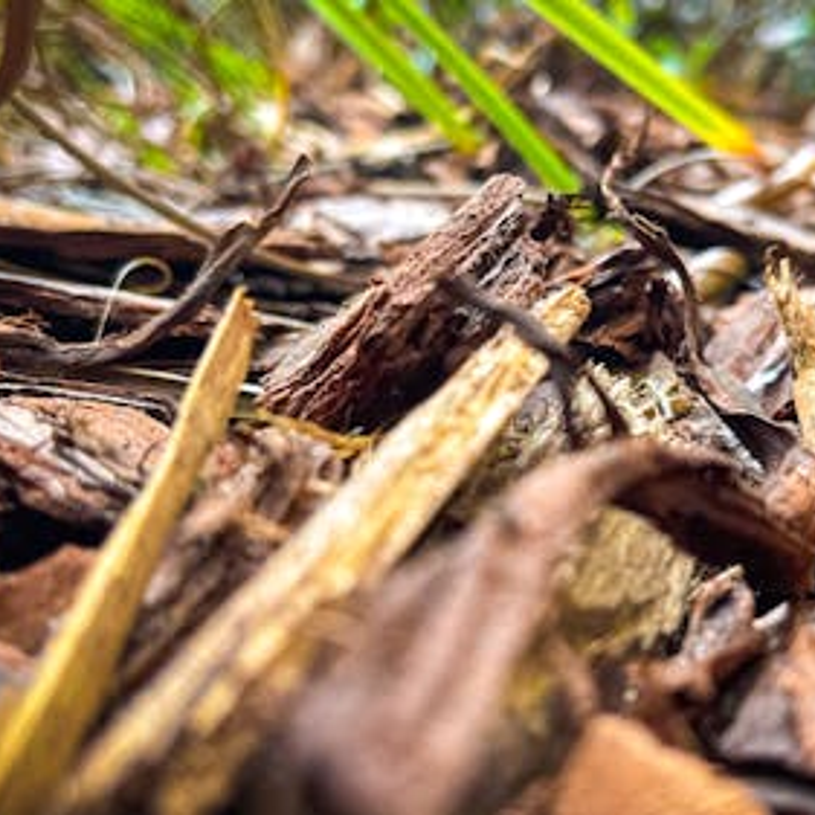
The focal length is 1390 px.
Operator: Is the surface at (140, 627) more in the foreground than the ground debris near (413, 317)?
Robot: yes
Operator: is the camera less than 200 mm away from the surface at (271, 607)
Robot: yes
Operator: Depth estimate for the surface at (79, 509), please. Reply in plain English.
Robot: The camera is 174 mm from the surface at (79, 509).
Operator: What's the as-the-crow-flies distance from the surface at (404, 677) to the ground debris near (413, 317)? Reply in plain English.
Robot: About 83 mm.
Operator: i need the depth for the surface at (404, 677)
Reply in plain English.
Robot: Looks like 126 mm.
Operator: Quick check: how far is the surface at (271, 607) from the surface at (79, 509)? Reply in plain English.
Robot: Around 44 mm, point to point.
